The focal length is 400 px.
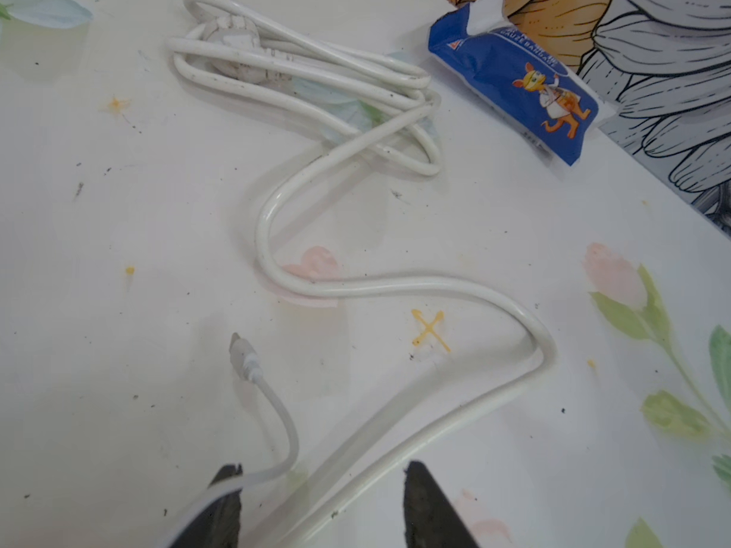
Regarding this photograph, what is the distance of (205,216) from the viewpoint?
204 millimetres

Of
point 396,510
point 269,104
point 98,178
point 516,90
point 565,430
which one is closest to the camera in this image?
point 396,510

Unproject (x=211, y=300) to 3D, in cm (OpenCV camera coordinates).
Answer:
(-7.5, 1.2, 18.6)

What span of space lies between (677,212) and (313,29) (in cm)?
31.4

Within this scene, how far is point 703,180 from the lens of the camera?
40.1 cm

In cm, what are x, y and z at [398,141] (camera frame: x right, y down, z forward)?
(2.1, -8.6, 27.7)

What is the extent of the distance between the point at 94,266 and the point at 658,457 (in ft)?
0.976

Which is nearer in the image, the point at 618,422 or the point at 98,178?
the point at 98,178

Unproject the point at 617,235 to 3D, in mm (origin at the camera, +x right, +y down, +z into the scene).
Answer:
(176, -26, 303)

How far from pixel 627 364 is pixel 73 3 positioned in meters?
0.406

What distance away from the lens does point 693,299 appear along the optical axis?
29.7 cm

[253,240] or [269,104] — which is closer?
[253,240]

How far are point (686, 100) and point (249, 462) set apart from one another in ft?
1.471

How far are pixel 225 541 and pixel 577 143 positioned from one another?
31.4 cm

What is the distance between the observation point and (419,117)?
0.259 metres

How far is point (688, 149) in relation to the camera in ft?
1.301

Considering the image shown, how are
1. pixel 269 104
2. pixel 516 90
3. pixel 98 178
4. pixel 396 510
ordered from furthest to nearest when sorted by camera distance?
1. pixel 516 90
2. pixel 269 104
3. pixel 98 178
4. pixel 396 510

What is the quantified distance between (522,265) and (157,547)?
232mm

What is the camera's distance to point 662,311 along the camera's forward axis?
11.11 inches

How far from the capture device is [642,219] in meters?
0.321

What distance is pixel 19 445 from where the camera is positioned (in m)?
0.139

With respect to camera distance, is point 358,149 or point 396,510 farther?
point 358,149

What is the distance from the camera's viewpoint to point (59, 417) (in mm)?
146
